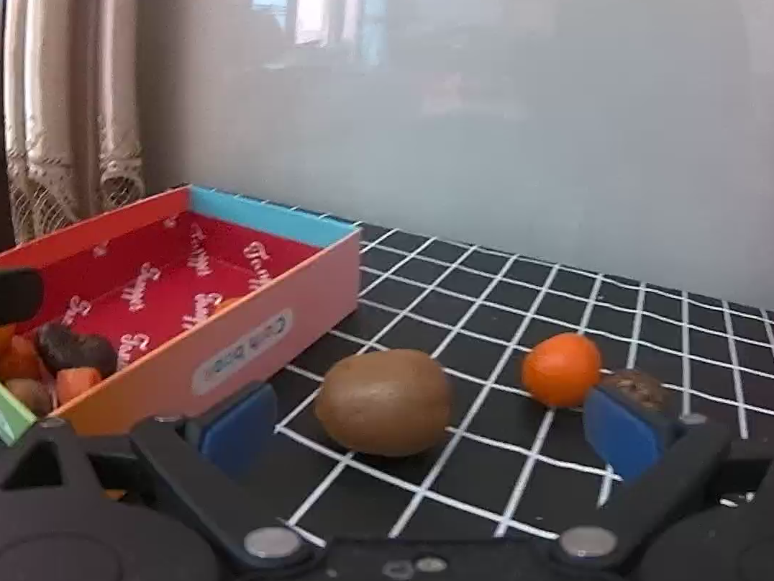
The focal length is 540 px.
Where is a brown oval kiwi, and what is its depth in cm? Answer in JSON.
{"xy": [383, 401], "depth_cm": 22.8}
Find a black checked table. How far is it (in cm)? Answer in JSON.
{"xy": [768, 420], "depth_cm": 28.0}
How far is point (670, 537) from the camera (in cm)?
5.4
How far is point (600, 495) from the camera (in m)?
0.23
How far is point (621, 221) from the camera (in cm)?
48.1
